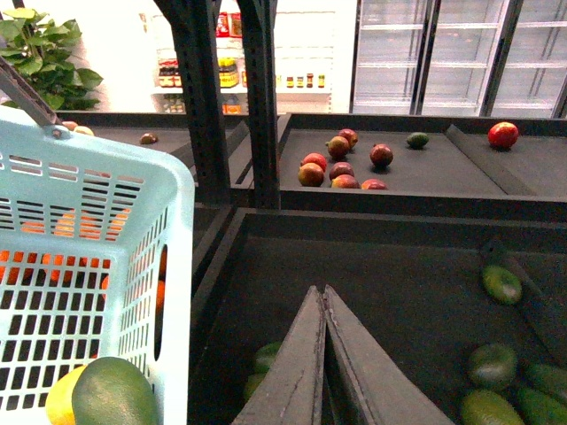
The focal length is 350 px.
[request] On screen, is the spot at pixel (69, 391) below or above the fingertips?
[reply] below
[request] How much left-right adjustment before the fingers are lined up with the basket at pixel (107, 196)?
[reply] left by 191 mm
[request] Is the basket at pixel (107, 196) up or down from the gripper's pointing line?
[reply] down
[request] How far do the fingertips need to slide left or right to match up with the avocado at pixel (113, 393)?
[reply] left by 139 mm
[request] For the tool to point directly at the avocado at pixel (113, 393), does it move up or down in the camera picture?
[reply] down
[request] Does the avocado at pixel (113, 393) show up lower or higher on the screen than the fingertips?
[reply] lower
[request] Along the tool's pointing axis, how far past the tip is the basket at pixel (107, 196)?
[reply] 249 mm
